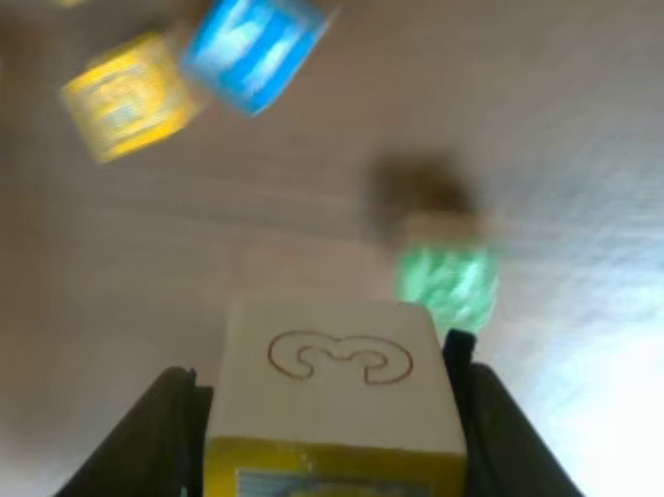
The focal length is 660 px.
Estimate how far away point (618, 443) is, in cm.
27.4
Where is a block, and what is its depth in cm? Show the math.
Location: (337, 453)
Opposite edges: (210, 415), (457, 415)
Size in the image = 457 - 210 = 247 px
Actual size ≈ 3.0 cm
Distance from the camera = focal length · actual size / size in the image = 660 · 3.0 / 247 = 8.0 cm
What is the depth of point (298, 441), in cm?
7.5
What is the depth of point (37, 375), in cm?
32.8
